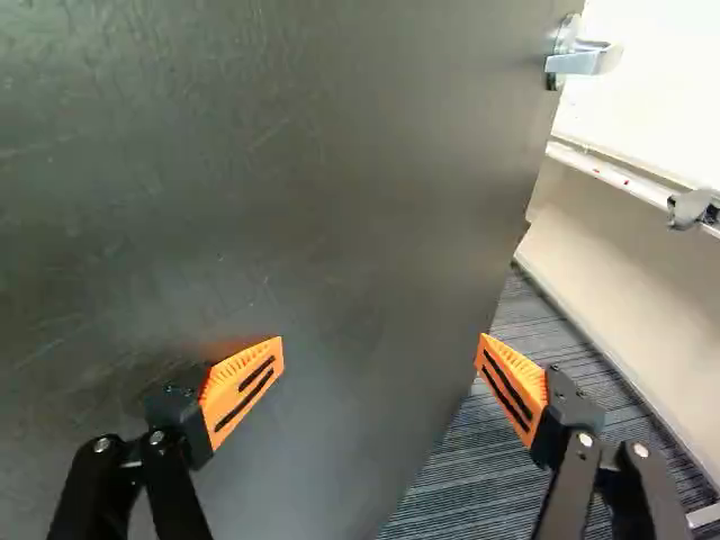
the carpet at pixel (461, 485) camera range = 82 centimeters
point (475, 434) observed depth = 92 centimeters
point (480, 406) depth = 99 centimeters
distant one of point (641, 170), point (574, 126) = point (574, 126)
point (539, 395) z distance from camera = 12 centimeters
